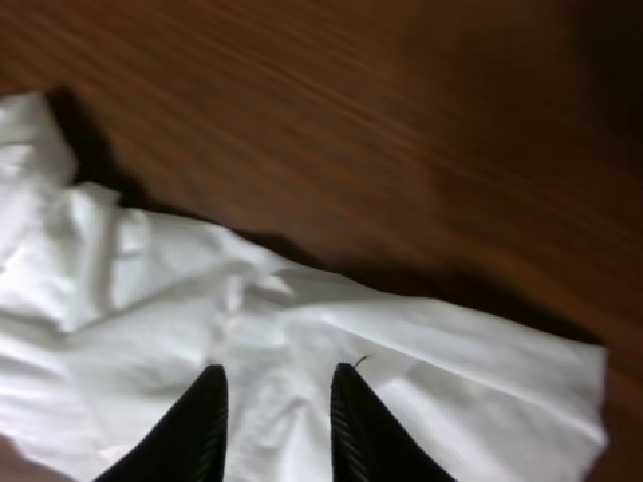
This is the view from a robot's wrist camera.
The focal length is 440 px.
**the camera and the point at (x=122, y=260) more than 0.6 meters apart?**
no

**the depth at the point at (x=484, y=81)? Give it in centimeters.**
23.6 centimeters, roughly.

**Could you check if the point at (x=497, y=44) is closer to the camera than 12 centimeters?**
no

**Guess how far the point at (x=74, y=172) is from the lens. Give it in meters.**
0.248 meters.

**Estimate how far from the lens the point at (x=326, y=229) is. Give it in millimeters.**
About 243 millimeters from the camera.

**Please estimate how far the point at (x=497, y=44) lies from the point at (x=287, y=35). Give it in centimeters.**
Approximately 11.2 centimeters.

